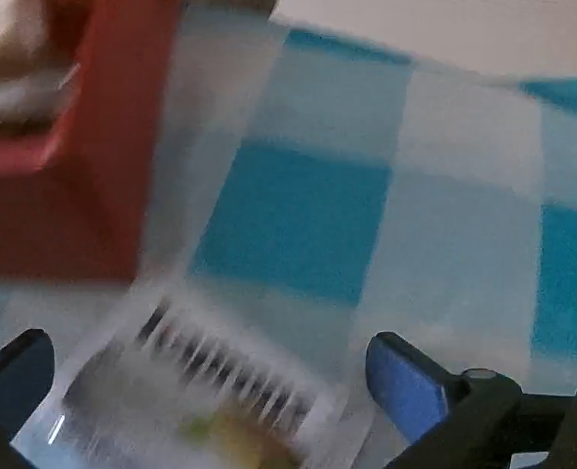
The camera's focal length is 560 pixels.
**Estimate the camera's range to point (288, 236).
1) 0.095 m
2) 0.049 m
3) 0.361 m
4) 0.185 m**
4) 0.185 m

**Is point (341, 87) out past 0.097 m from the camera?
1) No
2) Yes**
2) Yes

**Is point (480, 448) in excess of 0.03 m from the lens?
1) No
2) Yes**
2) Yes

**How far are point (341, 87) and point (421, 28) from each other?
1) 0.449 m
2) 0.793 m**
1) 0.449 m

